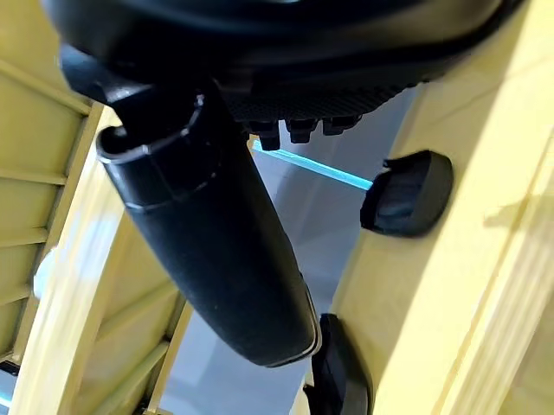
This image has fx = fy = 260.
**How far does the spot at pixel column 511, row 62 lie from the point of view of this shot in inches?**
10.7in.

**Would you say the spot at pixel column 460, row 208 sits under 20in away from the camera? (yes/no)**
Yes.

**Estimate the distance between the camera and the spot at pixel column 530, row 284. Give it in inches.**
7.7in.

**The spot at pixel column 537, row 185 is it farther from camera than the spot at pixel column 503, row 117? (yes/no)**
No.

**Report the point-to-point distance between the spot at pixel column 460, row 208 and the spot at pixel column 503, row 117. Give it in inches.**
3.9in.

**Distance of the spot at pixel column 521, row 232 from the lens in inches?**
8.0in.

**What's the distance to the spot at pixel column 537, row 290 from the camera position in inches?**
7.7in.

